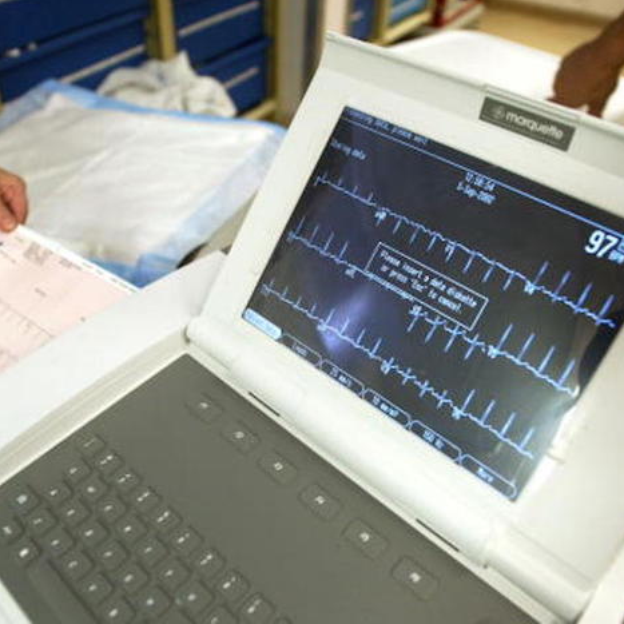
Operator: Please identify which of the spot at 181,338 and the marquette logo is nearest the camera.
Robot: marquette logo
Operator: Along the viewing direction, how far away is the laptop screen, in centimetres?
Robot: 50.6
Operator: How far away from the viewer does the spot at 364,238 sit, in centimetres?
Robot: 53.1
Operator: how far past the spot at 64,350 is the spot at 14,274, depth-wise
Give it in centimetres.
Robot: 9.6
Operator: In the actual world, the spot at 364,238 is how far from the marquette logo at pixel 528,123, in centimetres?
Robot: 12.3
